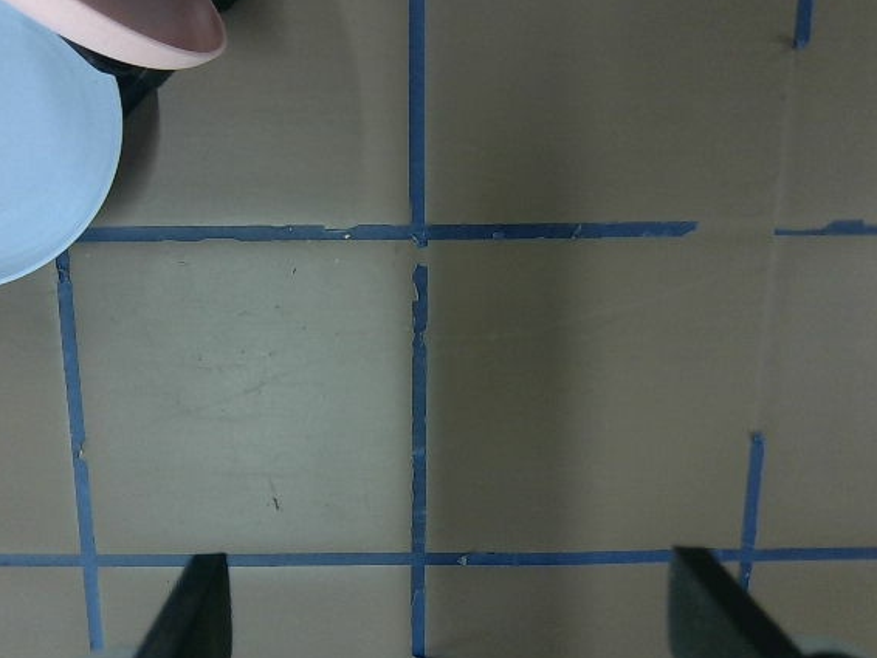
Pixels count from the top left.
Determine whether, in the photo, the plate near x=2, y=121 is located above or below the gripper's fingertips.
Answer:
above
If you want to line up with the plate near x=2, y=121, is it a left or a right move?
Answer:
left
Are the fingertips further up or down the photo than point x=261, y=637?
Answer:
up
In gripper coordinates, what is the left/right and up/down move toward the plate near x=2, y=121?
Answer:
left by 25.4 centimeters; up by 14.2 centimeters
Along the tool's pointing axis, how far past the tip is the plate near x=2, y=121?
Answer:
roughly 30.1 centimeters
